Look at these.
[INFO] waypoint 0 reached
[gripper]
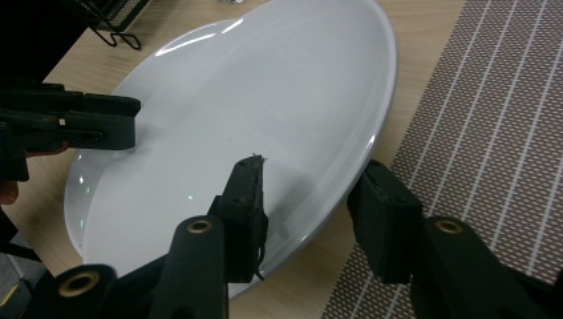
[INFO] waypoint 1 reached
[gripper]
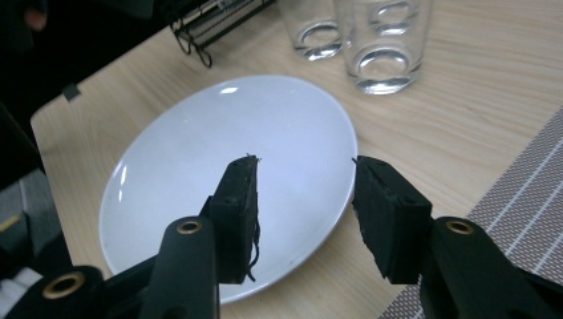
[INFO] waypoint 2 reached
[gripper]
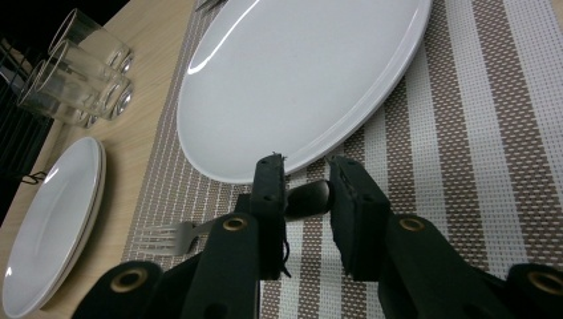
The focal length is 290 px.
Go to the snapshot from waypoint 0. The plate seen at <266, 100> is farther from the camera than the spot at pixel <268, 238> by 76 mm.
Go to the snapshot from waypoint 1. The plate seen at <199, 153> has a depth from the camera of 257 mm.
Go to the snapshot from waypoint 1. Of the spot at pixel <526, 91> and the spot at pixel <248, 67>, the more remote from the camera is the spot at pixel <248, 67>.
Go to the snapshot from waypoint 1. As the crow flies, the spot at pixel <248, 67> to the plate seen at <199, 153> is 132 mm.
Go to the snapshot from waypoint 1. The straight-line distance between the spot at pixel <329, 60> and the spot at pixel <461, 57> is 119 mm.
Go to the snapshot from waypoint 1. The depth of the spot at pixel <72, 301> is 52 mm.
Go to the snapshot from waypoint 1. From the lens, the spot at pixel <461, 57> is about 251 mm away.
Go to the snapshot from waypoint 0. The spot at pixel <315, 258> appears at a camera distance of 144 mm.
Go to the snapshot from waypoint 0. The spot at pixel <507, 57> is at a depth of 149 mm.
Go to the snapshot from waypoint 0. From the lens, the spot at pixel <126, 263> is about 145 mm away.
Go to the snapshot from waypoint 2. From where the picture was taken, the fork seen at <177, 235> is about 211 mm away.
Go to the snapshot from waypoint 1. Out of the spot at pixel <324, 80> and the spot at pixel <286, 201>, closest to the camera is the spot at pixel <286, 201>.
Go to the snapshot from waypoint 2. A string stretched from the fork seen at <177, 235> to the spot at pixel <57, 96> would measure 259 mm.
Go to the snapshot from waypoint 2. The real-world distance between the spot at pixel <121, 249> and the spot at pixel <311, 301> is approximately 197 mm.
